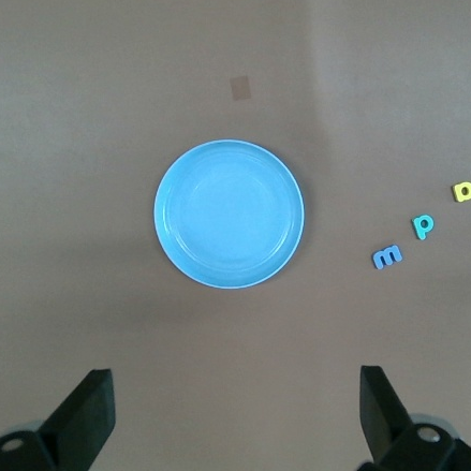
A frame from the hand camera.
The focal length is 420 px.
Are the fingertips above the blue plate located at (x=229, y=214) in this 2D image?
nope
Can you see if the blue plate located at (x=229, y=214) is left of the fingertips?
yep
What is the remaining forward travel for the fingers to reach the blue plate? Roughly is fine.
around 40 cm
